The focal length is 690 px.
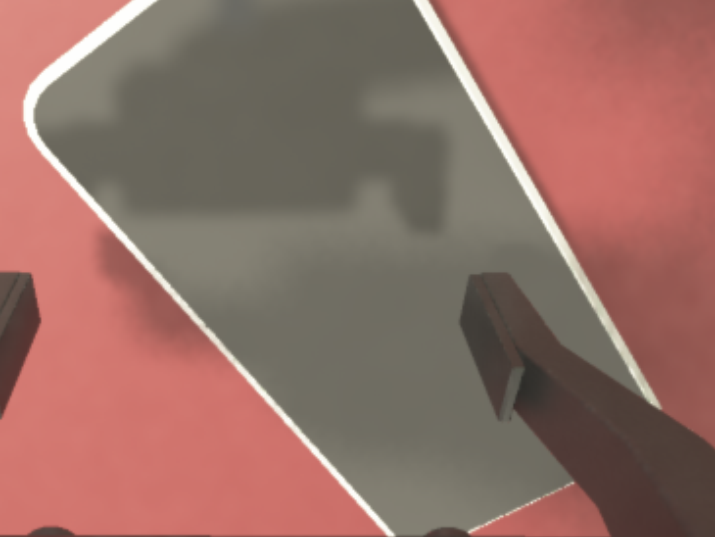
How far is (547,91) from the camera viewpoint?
133 millimetres

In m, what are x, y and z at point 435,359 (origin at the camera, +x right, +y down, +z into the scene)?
(0.016, 0.019, 0.149)

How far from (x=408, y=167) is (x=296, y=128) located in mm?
22

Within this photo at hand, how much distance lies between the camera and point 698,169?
0.479 feet

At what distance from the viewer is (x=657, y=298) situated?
160mm

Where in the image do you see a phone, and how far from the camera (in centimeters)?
(326,200), 12.7 centimeters

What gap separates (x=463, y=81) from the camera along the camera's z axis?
12.1 cm

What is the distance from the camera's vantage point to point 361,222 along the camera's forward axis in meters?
0.13

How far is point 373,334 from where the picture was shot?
0.14 metres

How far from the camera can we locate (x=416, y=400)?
154 mm

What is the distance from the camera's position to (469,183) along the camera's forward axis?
130mm

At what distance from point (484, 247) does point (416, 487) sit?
63mm

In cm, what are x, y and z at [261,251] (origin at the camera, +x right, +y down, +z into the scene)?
(-1.8, -0.3, 13.0)
